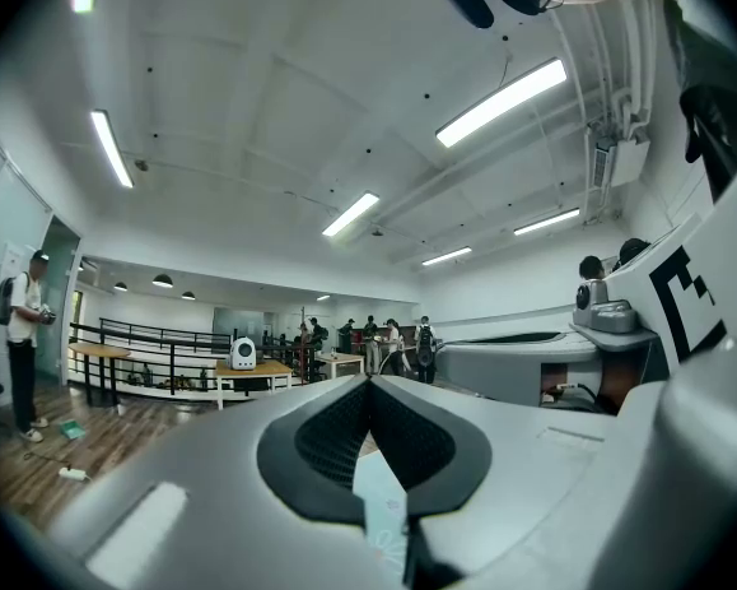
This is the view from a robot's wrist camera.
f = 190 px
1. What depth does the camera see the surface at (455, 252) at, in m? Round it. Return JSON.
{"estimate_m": 3.79}
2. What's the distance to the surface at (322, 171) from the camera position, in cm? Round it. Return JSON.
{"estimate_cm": 249}
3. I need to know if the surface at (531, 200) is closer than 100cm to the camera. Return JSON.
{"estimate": false}
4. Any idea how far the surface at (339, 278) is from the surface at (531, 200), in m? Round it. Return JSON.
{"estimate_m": 4.22}
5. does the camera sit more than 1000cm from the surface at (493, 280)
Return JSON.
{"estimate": false}
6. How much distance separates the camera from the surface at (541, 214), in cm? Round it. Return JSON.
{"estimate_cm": 290}
